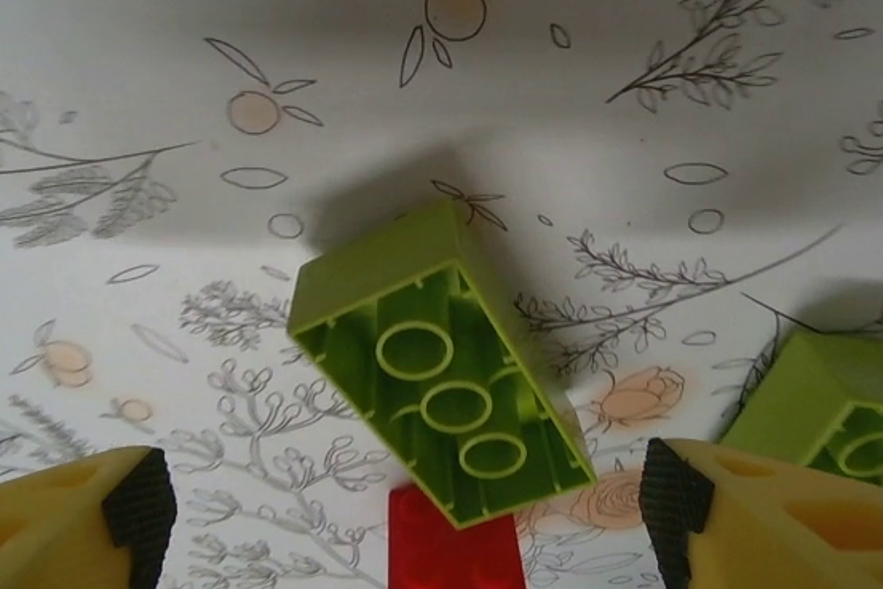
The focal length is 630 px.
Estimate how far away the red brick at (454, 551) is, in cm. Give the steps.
True size: about 3.0 cm
Edge pixels: (388, 551), (518, 551)
Apparent size = 518 - 388 = 130 px
Depth = focal length * true size / apparent size = 630 * 3.0 / 130 = 14.5 cm
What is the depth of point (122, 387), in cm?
14.0
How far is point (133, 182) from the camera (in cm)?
11.2
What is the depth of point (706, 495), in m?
0.076
